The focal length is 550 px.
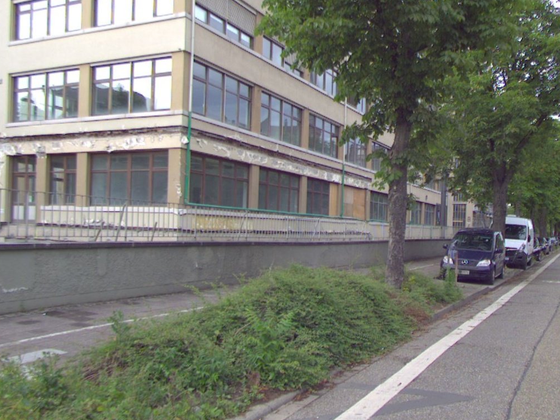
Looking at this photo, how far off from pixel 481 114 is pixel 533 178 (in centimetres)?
2206

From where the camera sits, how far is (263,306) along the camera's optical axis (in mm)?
6428

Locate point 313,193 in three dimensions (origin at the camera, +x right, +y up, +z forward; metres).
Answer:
(2.59, 1.18, 41.59)

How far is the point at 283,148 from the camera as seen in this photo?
3292 cm

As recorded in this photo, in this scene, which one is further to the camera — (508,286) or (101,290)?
(508,286)

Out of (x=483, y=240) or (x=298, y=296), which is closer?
(x=298, y=296)

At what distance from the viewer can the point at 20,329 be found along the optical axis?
281 inches

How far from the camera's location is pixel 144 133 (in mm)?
26313

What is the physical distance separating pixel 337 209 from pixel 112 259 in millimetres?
31385

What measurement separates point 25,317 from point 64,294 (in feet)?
3.05

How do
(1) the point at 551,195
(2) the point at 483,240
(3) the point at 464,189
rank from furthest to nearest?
(1) the point at 551,195 > (3) the point at 464,189 > (2) the point at 483,240

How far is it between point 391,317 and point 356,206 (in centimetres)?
3608

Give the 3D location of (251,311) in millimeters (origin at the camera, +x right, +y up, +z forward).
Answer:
(-309, -1086, 6135)

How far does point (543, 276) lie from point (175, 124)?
16.7 meters

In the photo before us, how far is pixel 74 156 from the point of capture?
28576 mm

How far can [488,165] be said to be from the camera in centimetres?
2301

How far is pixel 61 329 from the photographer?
7.26 m

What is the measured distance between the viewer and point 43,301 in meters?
8.59

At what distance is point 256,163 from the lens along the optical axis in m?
30.5

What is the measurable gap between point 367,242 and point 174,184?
9592 millimetres

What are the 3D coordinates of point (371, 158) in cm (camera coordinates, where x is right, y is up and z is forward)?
(191, 103, 1132)

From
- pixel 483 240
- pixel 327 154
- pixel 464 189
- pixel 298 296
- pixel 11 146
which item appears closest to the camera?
pixel 298 296
